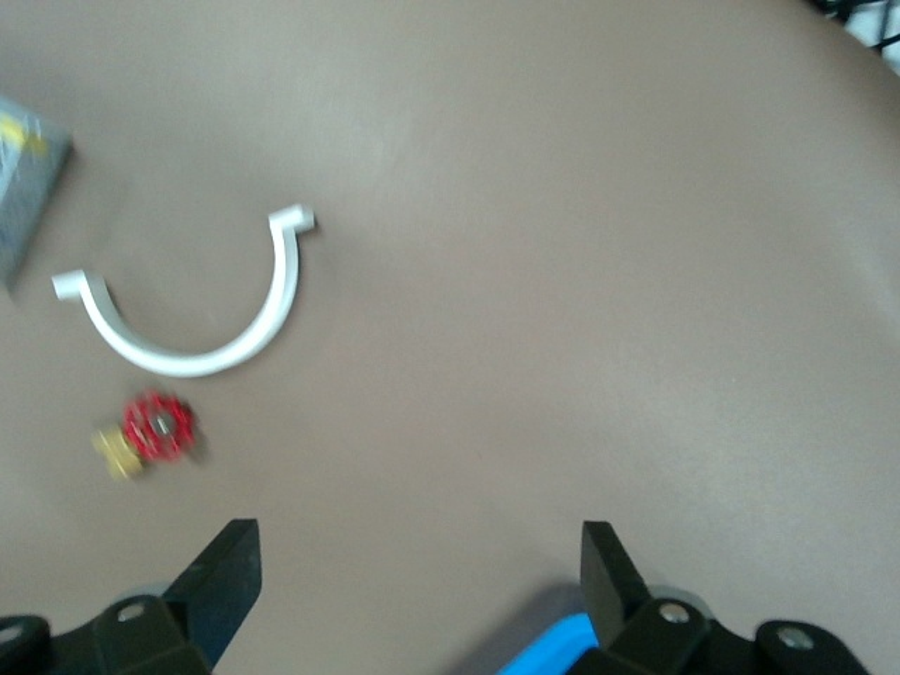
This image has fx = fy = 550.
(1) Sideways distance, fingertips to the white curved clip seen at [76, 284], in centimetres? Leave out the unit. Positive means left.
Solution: +26.9
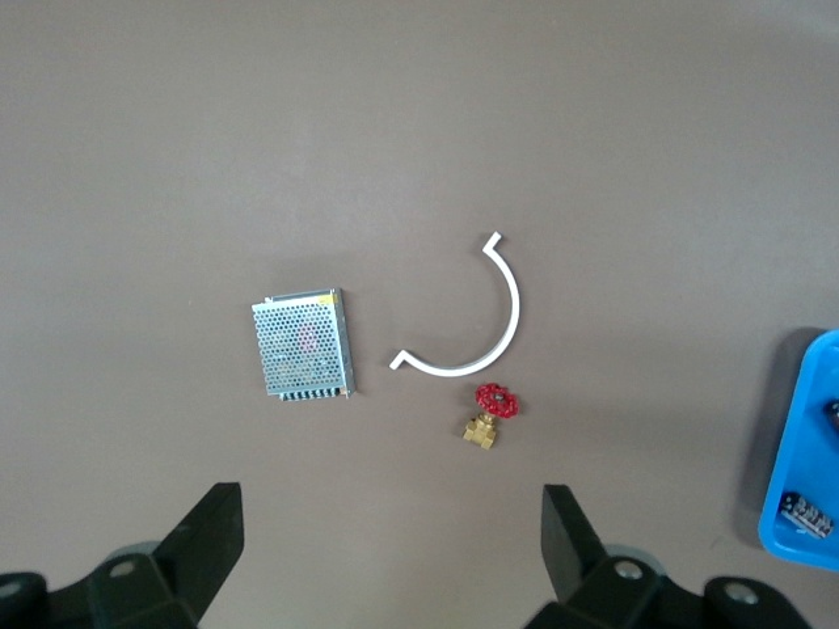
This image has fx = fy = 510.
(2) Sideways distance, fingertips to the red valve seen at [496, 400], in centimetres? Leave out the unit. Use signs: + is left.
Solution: -9.2
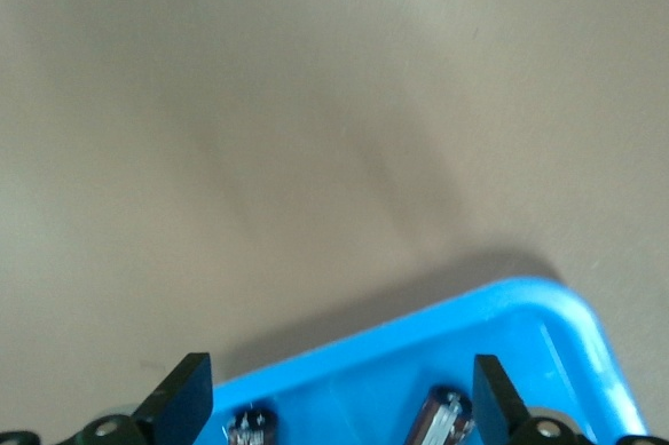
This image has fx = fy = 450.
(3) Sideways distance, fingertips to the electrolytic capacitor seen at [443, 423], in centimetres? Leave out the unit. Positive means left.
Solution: -5.0
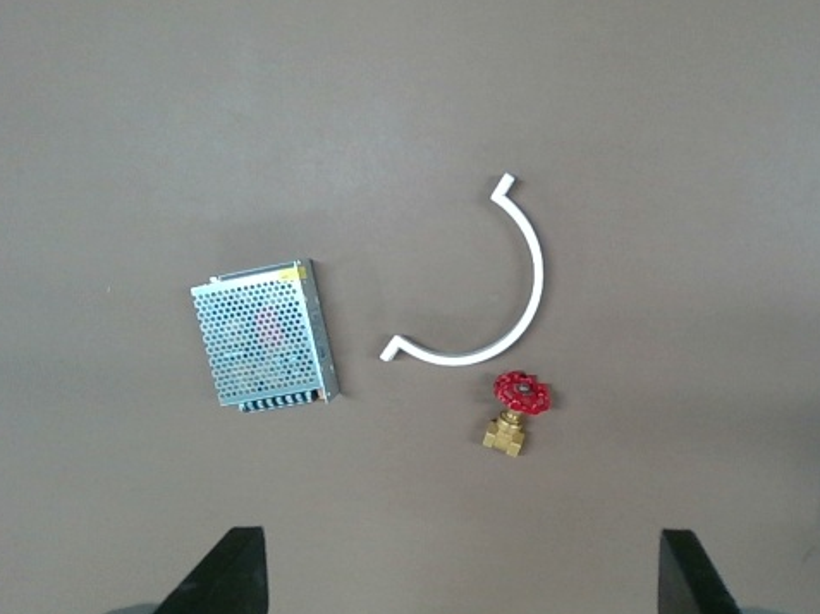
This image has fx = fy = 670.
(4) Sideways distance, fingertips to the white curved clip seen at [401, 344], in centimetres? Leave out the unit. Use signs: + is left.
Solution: +8.2
